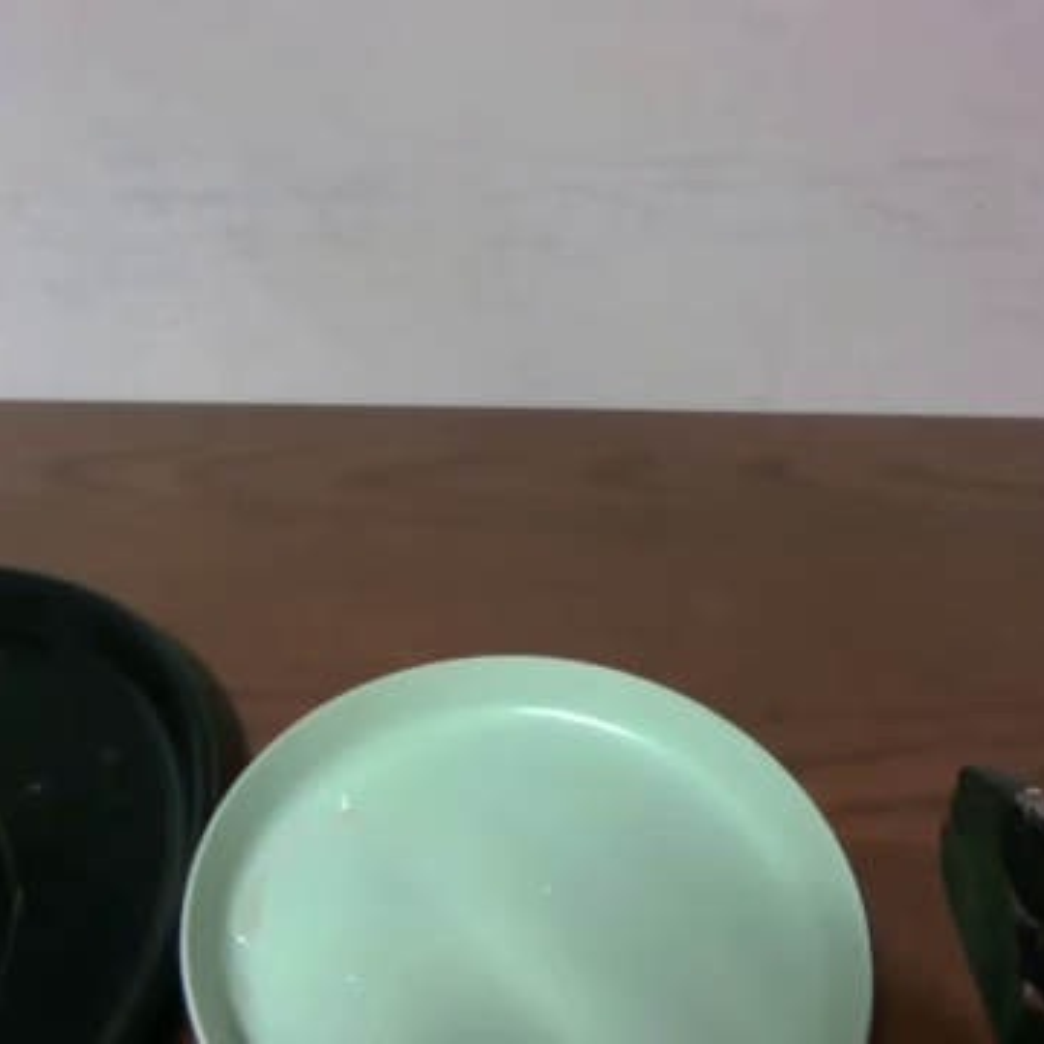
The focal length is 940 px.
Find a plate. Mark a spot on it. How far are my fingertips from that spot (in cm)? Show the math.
Where the fingertips would meet: pixel (447, 863), depth ~ 9.5 cm
Plate: pixel (520, 859), depth ~ 29.5 cm
Forward = object depth - fingertip depth = 29.5 - 9.5 = 20.0 cm
Right of the fingertips ~ 2.2 cm
Down from the fingertips ~ 7.3 cm
Straight-line distance = sqrt(forward**2 + right**2 + down**2) = sqrt(20.0**2 + 2.2**2 + 7.3**2) = 21.4 cm
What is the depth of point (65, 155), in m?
0.577
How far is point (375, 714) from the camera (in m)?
0.326
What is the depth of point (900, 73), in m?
0.495
